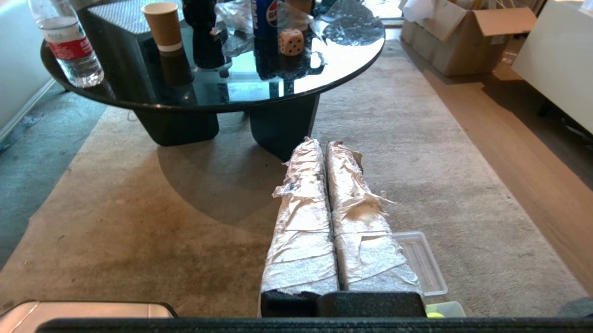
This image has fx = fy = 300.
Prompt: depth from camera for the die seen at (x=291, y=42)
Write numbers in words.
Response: seven hundred eight millimetres

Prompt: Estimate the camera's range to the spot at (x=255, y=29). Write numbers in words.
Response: seven hundred eighty-four millimetres

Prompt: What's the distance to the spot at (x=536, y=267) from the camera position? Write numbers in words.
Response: seven hundred seventy-seven millimetres

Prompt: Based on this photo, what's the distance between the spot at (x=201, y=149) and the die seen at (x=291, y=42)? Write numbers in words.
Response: six hundred four millimetres

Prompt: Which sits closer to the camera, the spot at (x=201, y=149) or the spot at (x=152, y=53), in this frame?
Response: the spot at (x=152, y=53)

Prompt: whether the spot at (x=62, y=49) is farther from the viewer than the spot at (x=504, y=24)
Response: no

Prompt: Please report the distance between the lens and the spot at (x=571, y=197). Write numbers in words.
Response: nine hundred seventy millimetres

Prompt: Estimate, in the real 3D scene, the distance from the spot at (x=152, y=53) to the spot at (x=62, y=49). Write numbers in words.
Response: two hundred eight millimetres

